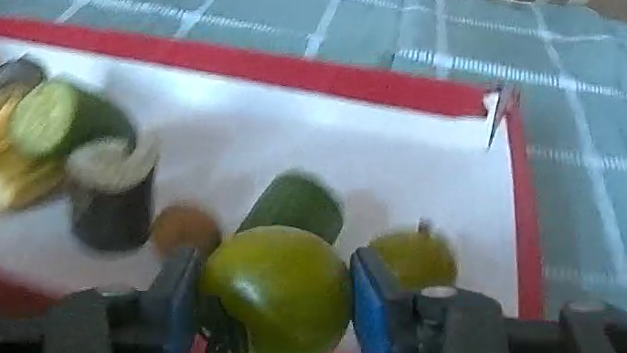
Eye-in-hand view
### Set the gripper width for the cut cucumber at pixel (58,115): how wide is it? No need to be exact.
I'd put it at 1 in.

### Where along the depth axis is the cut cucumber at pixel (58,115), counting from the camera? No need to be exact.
Estimated at 10 in.

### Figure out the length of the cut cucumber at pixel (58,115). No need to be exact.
Around 2 in long.

